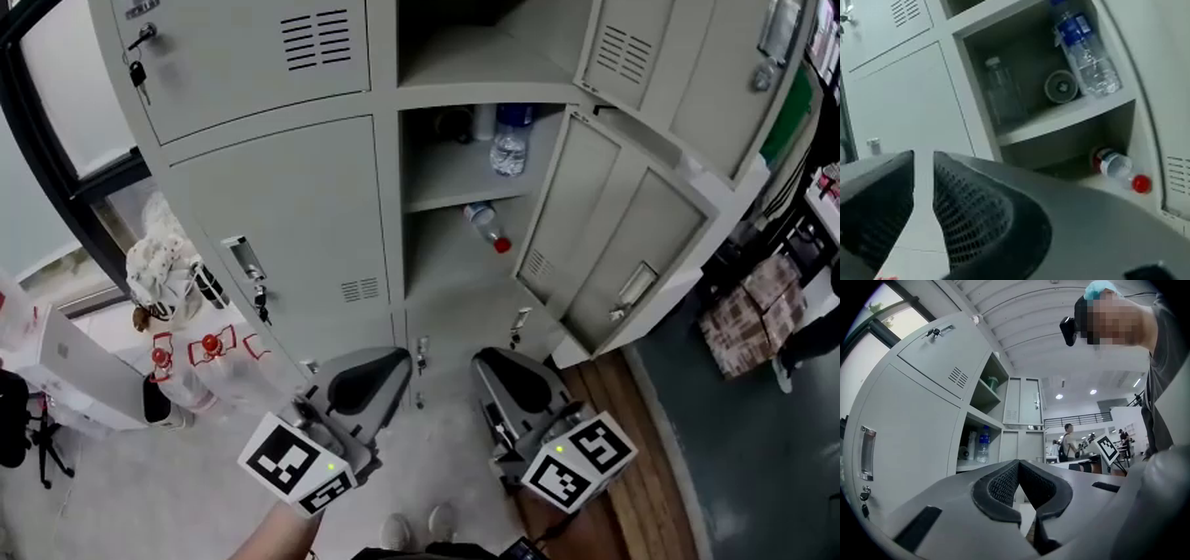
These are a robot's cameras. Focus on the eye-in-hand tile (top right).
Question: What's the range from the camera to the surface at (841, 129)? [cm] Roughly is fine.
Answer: Around 117 cm.

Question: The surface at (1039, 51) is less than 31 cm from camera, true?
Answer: nope

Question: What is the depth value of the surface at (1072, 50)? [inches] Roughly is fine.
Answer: About 16 in from the camera.

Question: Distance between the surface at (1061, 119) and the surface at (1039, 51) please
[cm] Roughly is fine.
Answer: That's roughly 30 cm.

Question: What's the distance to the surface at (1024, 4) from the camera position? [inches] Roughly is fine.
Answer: I'd estimate 12 in.

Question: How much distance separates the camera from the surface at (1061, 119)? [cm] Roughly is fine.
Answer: 39 cm, roughly.

